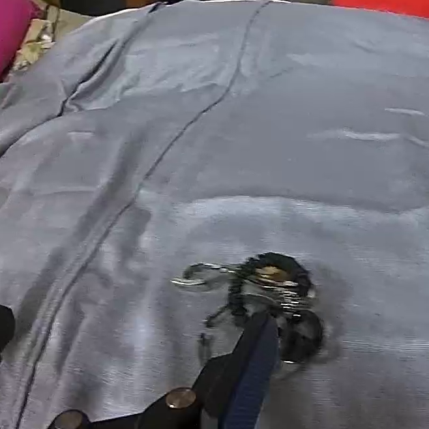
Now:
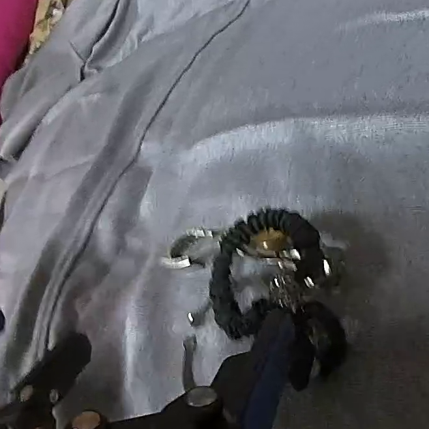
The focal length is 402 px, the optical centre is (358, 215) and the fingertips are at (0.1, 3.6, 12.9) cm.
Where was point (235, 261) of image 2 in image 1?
[242, 285]
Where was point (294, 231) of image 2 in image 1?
[290, 269]
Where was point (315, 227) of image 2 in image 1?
[305, 269]
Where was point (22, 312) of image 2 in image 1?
[25, 307]
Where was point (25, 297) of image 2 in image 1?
[27, 294]
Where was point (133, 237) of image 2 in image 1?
[135, 262]
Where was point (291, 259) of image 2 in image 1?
[287, 287]
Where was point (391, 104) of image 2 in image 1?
[351, 200]
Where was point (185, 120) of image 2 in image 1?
[182, 180]
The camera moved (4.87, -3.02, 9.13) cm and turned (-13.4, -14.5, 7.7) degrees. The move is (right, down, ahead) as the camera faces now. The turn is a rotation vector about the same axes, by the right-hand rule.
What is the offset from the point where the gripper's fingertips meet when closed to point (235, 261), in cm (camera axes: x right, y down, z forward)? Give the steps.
In image 1: (242, 285)
Lens distortion: small
Without the rotation = (242, 285) rotated by (13.4, 14.5, -7.7) degrees = (351, 197)
Shift in x = 351 - 235 = 116 px
Pixels from centre = 351 - 358 = -7 px
Depth = (focal length * move right - pixels from centre * move ahead) / shift = (402 * 4.87 - (-7) * 9.13) / 116 = (1957.74 - (-63.91)) / 116 = 2021.65 / 116 = 17.4 cm
Right of the camera ≈ -5.6 cm
Down from the camera ≈ 2.1 cm
From the fingertips = (right, down, depth) - fingertips = (-5.6, 2.1, 17.4) - (0.1, 3.6, 12.9) = (-5.7, -1.5, 4.5) cm
Between the fingers? no
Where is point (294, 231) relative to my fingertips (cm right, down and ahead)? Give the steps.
In image 1: (290, 269)
Lens distortion: small
Without the rotation = (290, 269) rotated by (13.4, 14.5, -7.7) degrees = (394, 176)
Shift in x = 394 - 294 = 100 px
Pixels from centre = 394 - 358 = 36 px
Depth = (focal length * move right - pixels from centre * move ahead) / shift = (402 * 4.87 - 36 * 9.13) / 100 = (1957.74 - 328.68) / 100 = 1629.06 / 100 = 16.3 cm
Right of the camera = (x - centre x) * depth / focal length = (294 - 358) * 16.3 / 402 = -2.6 cm
Down from the camera = (y - centre y) * depth / focal length = (231 - 215) * 16.3 / 402 = 0.6 cm
From the fingertips = (right, down, depth) - fingertips = (-2.6, 0.6, 16.3) - (0.1, 3.6, 12.9) = (-2.7, -3.0, 3.4) cm
Between the fingers? no
